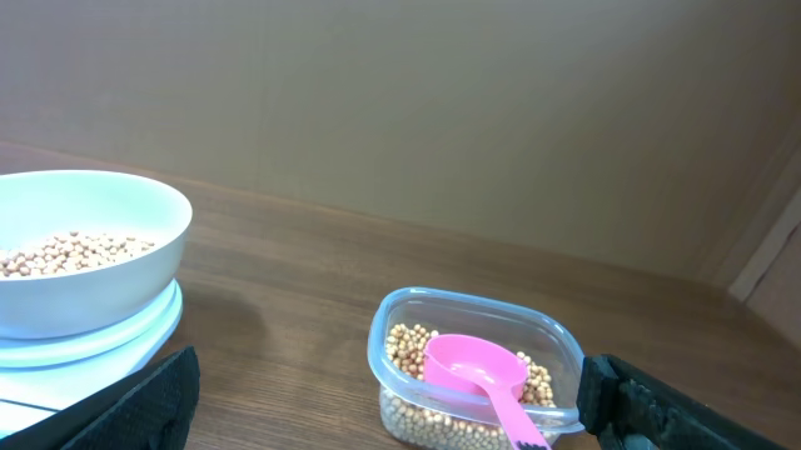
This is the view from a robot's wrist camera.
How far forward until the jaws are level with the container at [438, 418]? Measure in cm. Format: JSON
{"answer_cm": 11.6}

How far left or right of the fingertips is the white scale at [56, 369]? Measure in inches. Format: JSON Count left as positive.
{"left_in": 8.7}

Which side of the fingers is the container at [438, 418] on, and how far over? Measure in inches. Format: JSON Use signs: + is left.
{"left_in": -1.1}

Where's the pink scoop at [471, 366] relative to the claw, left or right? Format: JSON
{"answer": "right"}

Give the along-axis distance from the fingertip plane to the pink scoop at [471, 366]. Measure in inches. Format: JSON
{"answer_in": 6.9}

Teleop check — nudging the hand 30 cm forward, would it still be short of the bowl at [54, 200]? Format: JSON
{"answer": false}

